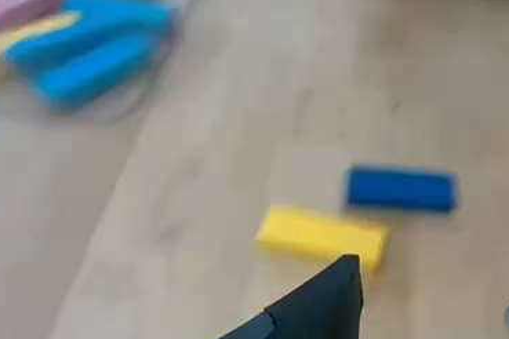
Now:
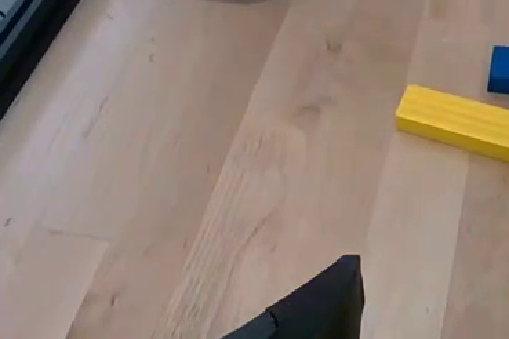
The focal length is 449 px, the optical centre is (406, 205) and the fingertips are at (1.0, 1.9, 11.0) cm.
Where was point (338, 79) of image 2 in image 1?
[197, 200]
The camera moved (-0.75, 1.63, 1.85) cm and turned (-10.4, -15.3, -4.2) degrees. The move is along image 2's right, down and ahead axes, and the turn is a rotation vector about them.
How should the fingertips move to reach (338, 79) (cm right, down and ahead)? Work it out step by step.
In image 1: (197, 200)
Lens distortion: small
With the camera's turn undone = (197, 200) rotated by (10.4, 15.3, 4.2) degrees = (331, 111)
Shift in y = 111 - 79 = 32 px
Pixels from centre = 111 - 205 = -94 px
Depth = (focal length * move down - pixels from centre * move ahead) / shift = (449 * 1.63 - (-94) * 1.85) / 32 = (731.87 - (-173.9)) / 32 = 905.77 / 32 = 28.3 cm
Right of the camera = (x - centre x) * depth / focal length = (338 - 406) * 28.3 / 449 = -4.3 cm
Down from the camera = (y - centre y) * depth / focal length = (79 - 205) * 28.3 / 449 = -7.9 cm
From the fingertips = (right, down, depth) - fingertips = (-4.3, -7.9, 28.3) - (1.0, 1.9, 11.0) = (-5.3, -9.8, 17.3) cm
If I closed now, would that point be between the fingertips? no
